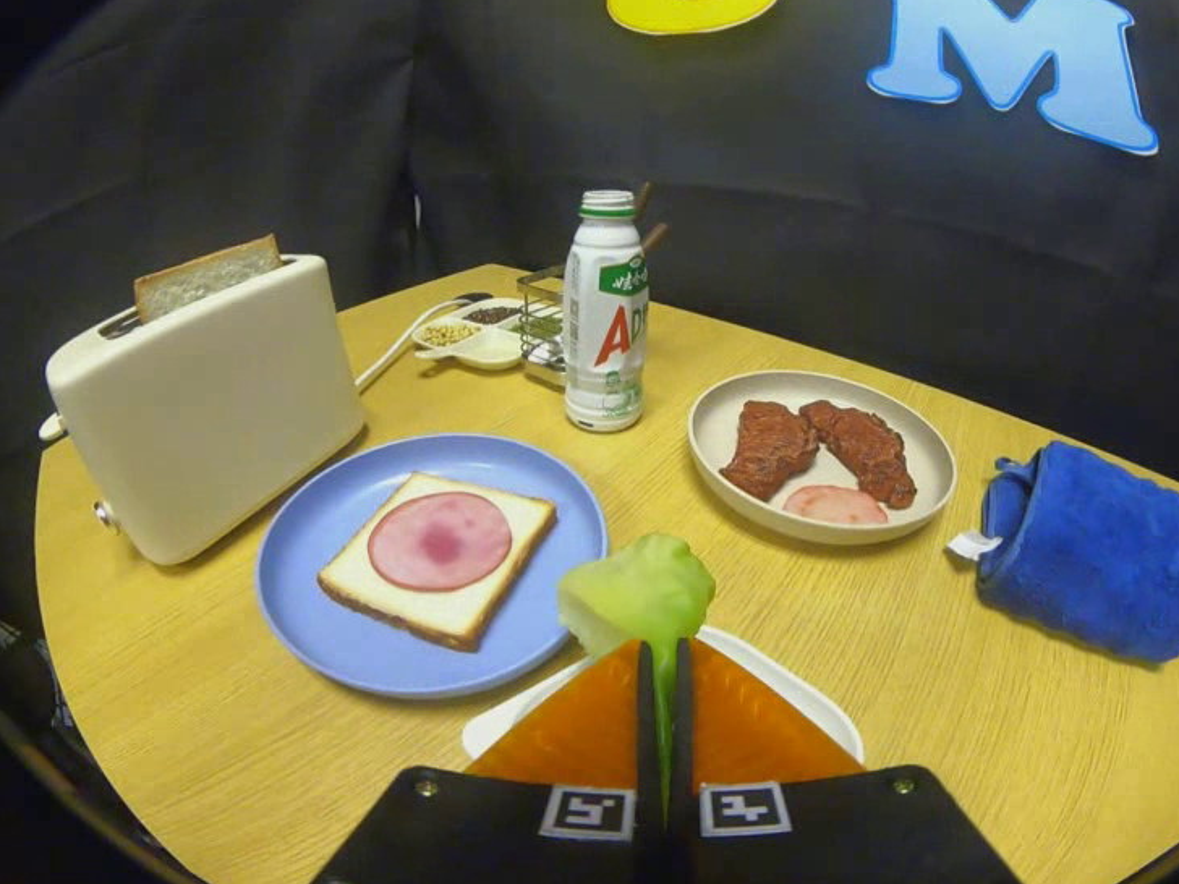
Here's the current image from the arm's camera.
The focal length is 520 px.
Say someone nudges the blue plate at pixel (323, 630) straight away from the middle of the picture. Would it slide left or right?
Left
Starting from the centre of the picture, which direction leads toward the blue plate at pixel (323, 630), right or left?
Left
